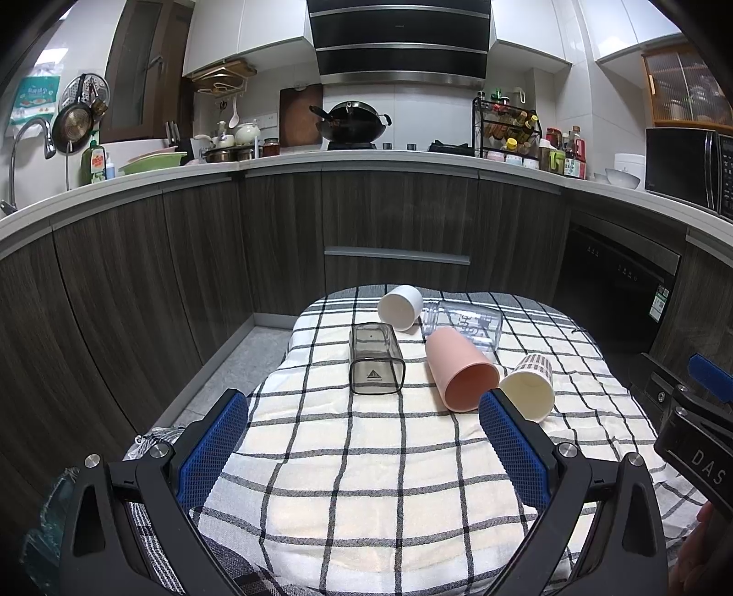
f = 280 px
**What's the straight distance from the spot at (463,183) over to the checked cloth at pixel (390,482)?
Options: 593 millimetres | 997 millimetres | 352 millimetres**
997 millimetres

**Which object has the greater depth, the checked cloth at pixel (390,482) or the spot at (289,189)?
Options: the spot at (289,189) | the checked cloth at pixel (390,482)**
the spot at (289,189)

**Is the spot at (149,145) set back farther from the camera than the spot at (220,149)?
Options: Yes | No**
No

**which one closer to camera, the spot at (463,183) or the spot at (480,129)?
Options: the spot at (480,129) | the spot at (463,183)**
the spot at (463,183)

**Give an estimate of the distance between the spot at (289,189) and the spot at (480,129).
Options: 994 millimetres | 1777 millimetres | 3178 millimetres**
994 millimetres

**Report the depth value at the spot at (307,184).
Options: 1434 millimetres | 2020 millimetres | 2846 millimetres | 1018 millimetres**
1018 millimetres

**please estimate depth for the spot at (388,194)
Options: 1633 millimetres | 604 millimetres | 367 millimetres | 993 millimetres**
993 millimetres

